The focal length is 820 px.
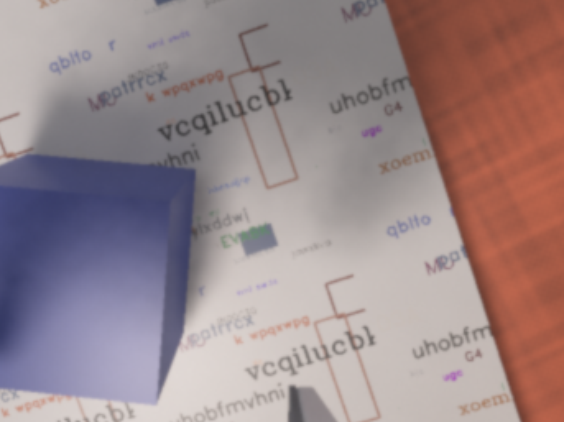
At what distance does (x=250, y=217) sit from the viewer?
0.725ft

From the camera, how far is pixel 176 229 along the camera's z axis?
18.8 cm

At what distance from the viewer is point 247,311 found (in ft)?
0.742

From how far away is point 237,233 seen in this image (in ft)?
0.728

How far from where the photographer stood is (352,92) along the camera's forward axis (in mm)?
214

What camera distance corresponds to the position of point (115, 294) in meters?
0.177

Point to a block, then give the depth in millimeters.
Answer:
(73, 276), 177 millimeters

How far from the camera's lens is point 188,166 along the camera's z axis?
21.8 centimetres

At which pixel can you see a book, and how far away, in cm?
(298, 212), 22.0 cm

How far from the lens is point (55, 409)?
0.764ft
